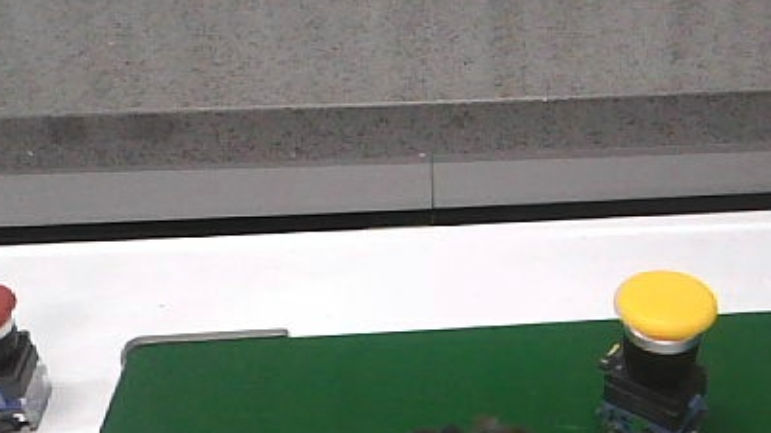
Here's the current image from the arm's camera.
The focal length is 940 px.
Q1. Would you mind estimating how wide the yellow button is?
A1. 37 mm

Q2. Looking at this photo, what's the depth of the yellow button?
A2. 356 mm

